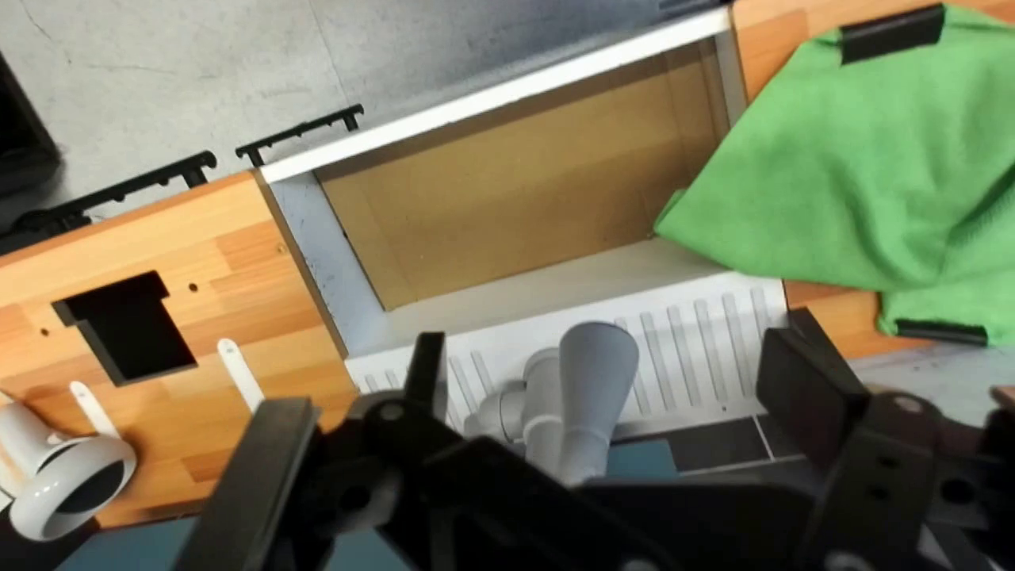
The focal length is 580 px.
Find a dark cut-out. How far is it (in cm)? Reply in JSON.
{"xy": [130, 329], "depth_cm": 50.2}
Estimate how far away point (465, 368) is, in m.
0.455
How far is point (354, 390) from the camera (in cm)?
48.8
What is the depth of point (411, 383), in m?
0.127
